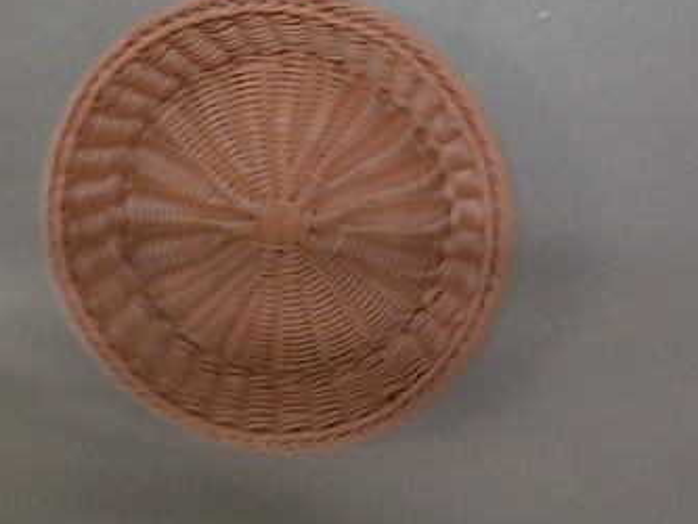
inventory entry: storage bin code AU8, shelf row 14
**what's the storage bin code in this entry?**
the storage bin code is AU8.

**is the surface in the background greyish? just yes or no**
yes

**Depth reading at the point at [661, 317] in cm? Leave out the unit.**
55.8

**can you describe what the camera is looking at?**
a round, reddish-brown basket is seen from above on a plain grey surface. it looks empty, and its top edge is slightly cut off by the frame.

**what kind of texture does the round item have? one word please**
woven

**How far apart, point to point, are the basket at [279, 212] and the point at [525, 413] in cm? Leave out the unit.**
22.6

